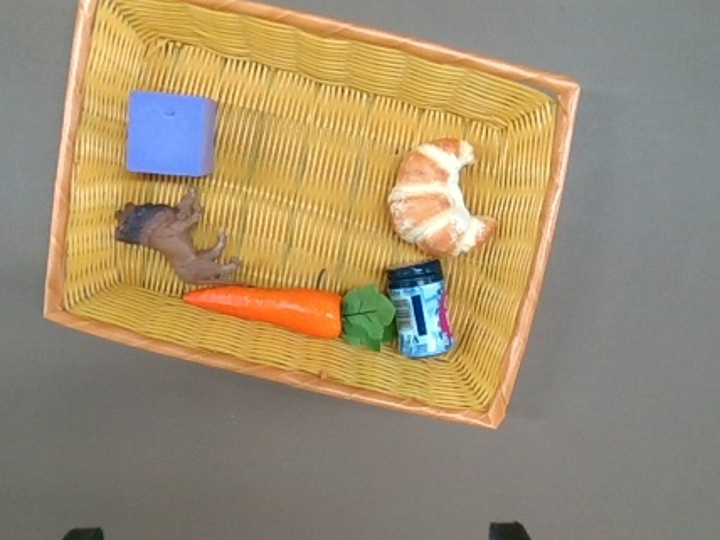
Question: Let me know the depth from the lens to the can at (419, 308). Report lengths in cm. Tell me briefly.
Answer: Maybe 53.9 centimeters.

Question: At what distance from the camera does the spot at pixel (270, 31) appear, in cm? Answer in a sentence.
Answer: I'd say 50.9 centimeters.

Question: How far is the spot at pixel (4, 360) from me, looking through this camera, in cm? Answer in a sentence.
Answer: The camera is 59.0 centimeters from the spot at pixel (4, 360).

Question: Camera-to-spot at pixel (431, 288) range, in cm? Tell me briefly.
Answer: 54.1 centimeters or so.

